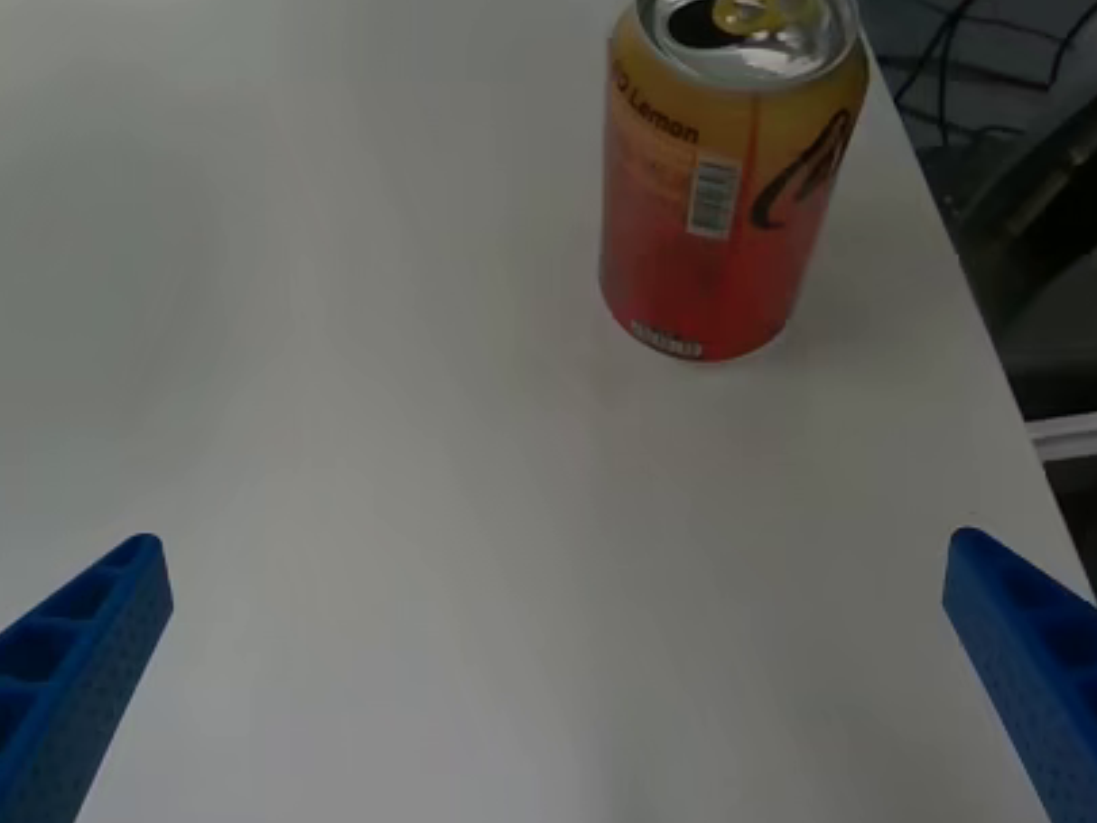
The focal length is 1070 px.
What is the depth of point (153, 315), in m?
0.352
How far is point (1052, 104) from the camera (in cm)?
68.4
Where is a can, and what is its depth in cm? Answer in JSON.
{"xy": [729, 106], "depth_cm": 24.6}
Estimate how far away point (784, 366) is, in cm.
34.0
